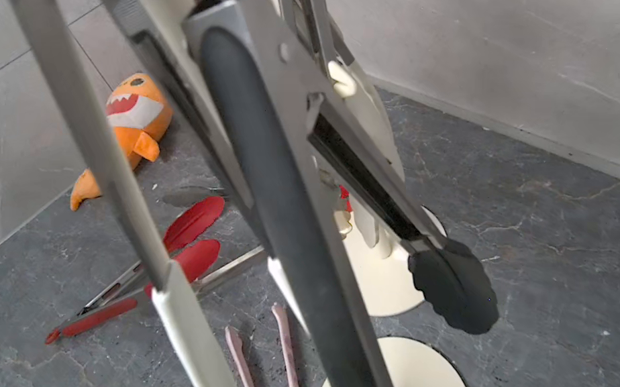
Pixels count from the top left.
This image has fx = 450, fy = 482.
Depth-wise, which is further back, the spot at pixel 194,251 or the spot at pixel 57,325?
the spot at pixel 57,325
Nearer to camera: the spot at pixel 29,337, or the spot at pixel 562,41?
the spot at pixel 562,41
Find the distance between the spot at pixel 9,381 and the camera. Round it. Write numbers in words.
fifty-six centimetres
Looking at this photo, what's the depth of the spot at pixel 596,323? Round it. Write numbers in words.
thirty-eight centimetres
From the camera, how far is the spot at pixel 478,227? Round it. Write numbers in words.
forty-eight centimetres
